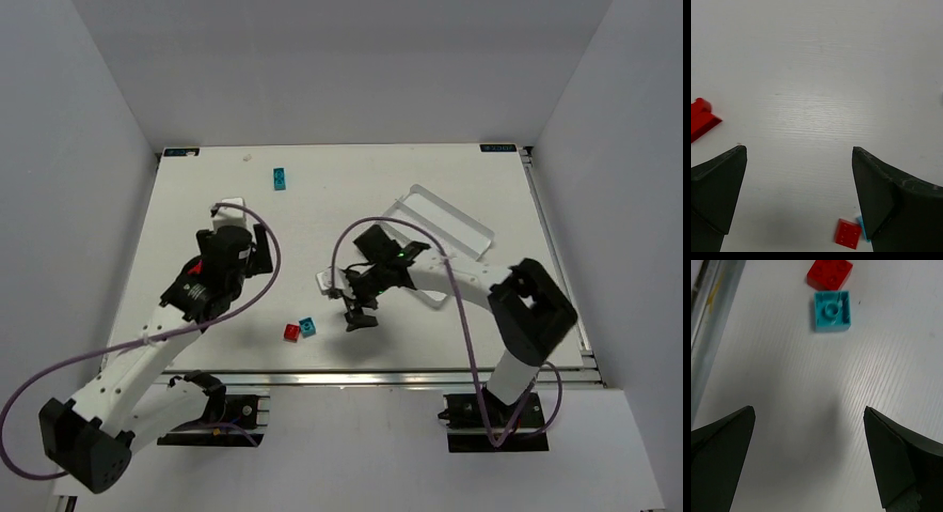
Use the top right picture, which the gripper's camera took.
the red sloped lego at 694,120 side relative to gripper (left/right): Left.
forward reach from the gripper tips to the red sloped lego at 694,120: 12.0 cm.
